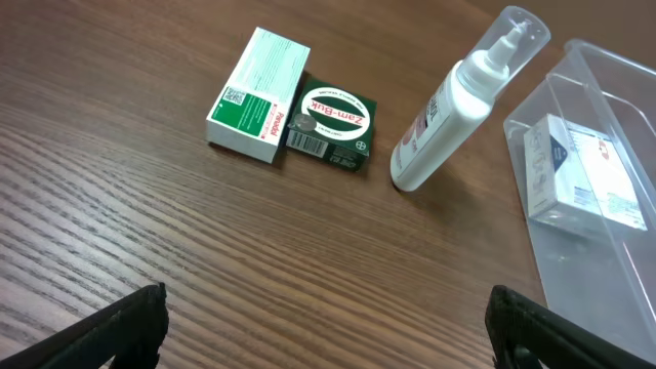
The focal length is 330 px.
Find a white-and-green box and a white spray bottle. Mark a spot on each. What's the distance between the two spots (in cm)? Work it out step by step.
White-and-green box: at (249, 113), depth: about 23.6 cm
White spray bottle: at (461, 103), depth: about 20.0 cm
Offset across the image: about 13.6 cm
Depth offset = 23.6 - 20.0 = 3.6 cm
Distance = sqrt(offset across the image^2 + depth offset^2) = sqrt(13.6^2 + 3.6^2) = 14.1 cm
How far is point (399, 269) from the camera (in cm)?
23.6
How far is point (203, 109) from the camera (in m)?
0.259
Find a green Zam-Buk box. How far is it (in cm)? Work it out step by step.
Location: (331, 123)
Opposite edges: (294, 110), (371, 139)
Apparent size = sqrt((371 - 294)^2 + (139 - 110)^2) = 82 px
Physical size: about 6.3 cm
Distance from the camera = focal length * physical size / apparent size = 330 * 6.3 / 82 = 25.4 cm
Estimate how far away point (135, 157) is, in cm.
22.1
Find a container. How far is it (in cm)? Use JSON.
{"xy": [596, 92], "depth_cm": 25.6}
